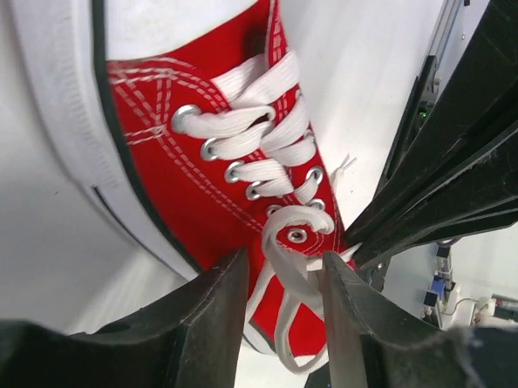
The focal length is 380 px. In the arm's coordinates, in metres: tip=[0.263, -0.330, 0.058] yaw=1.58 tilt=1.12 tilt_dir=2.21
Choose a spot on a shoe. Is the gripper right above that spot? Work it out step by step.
Shoe: pixel (171, 100)
Where the gripper would land: (267, 250)
Gap right in the picture ≈ -0.034 m
Gap up in the picture ≈ 0.060 m
Picture right, in the arm's axes = (cos(yaw), sin(yaw)) = (cos(1.58), sin(1.58)) = (-0.009, 1.000)
Picture up, in the arm's axes = (-sin(yaw), cos(yaw)) = (-1.000, -0.009)
Move = gap right × picture right + gap up × picture up = -0.034 × (-0.009, 1.000) + 0.060 × (-1.000, -0.009) = (-0.060, -0.035) m
Goal = tip + move = (0.263, -0.330) + (-0.060, -0.035) = (0.203, -0.365) m
Length of the move = √((-0.060)² + (-0.035)²) = 0.069 m
Lined up (within 0.02 m)? 0.069 ≥ 0.02, so no
